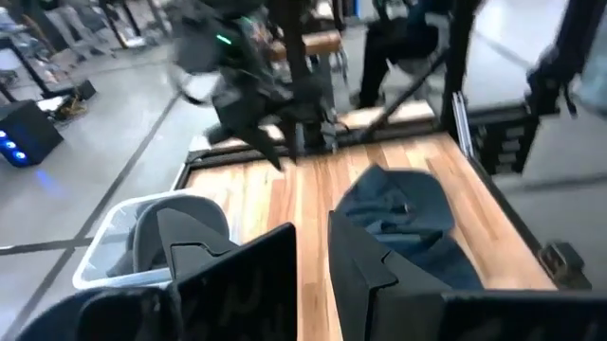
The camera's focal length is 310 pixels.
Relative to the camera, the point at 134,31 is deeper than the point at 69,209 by 274 cm.
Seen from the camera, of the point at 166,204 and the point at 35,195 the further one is the point at 35,195.
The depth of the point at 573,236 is 155 cm.
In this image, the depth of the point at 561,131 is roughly 221 cm.
